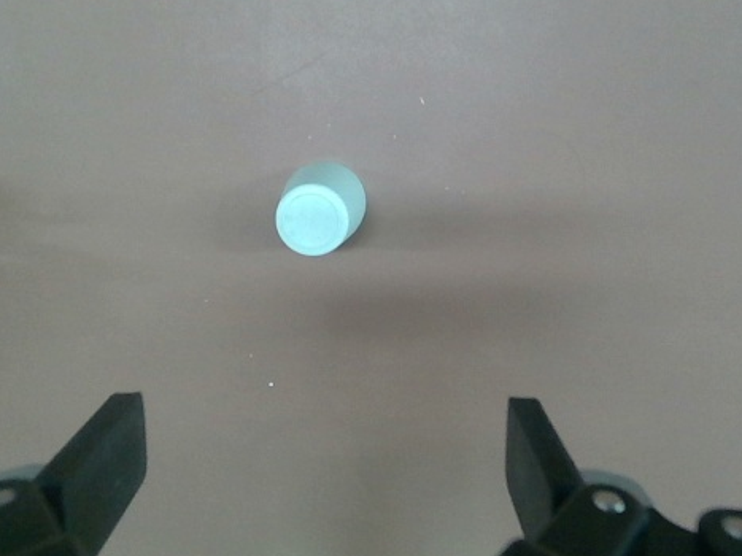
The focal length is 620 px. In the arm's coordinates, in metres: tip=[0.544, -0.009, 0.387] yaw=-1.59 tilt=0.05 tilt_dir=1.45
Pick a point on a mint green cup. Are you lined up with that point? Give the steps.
Mint green cup: pixel (321, 208)
Going straight down, the gripper lands at: (376, 206)
Offset right in the picture ≈ -0.039 m
Offset up in the picture ≈ 0.010 m
Picture right, in the arm's axes = (cos(yaw), sin(yaw)) = (cos(-1.59), sin(-1.59)) = (-0.019, -1.000)
Picture up, in the arm's axes = (-sin(yaw), cos(yaw)) = (1.000, -0.019)
Move = offset right * picture right + offset up * picture up = -0.039 * (-0.019, -1.000) + 0.010 * (1.000, -0.019) = (0.011, 0.039) m
Goal = tip + move = (0.544, -0.009) + (0.011, 0.039) = (0.555, 0.030) m
Length of the move = sqrt(0.011^2 + 0.039^2) = 0.041 m
Lined up (within 0.02 m)? 0.041 >= 0.02, so no
